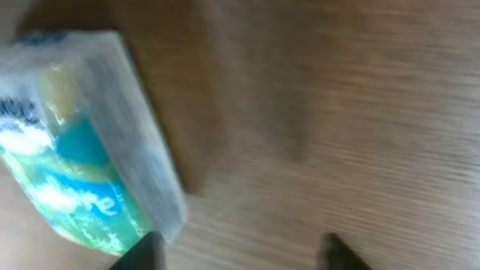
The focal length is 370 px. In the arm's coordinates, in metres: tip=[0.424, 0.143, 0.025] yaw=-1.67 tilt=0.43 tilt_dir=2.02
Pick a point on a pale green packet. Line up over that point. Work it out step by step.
Pale green packet: pixel (49, 96)
Going straight down, the gripper lands at: (275, 168)
Error right in the image ≈ -0.049 m
Error up in the image ≈ 0.035 m
Image right, in the arm's axes = (cos(yaw), sin(yaw)) = (cos(-1.67), sin(-1.67)) = (-0.099, -0.995)
Image up, in the arm's axes = (-sin(yaw), cos(yaw)) = (0.995, -0.099)
Move = error right × image right + error up × image up = -0.049 × (-0.099, -0.995) + 0.035 × (0.995, -0.099) = (0.040, 0.045) m
New position = tip + move = (0.424, 0.143) + (0.040, 0.045) = (0.464, 0.188) m
Distance to move = √(0.040² + 0.045²) = 0.060 m
Already lined up (within 0.02 m)? 0.060 ≥ 0.02, so no
